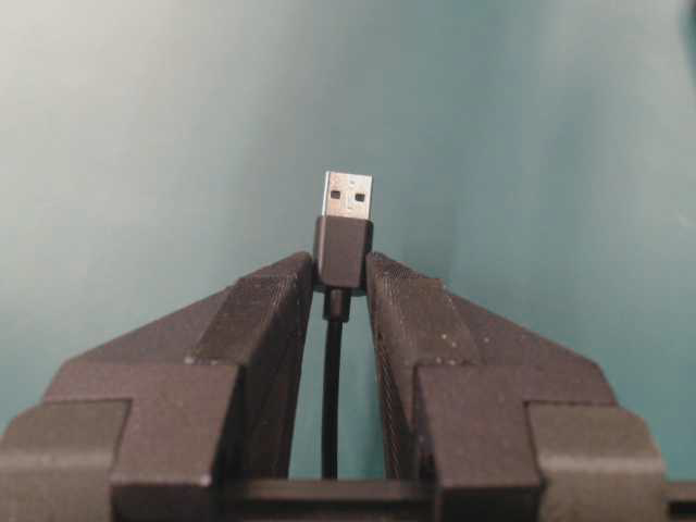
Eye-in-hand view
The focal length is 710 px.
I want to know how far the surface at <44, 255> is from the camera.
0.21 m
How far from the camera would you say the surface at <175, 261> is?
0.20 m
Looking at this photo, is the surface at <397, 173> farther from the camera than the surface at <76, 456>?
yes
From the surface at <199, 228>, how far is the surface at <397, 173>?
0.06 m
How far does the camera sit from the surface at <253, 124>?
0.22 m
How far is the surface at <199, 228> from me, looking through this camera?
0.20 m
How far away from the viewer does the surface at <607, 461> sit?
0.07 m
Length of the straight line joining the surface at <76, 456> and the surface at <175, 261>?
0.13 m
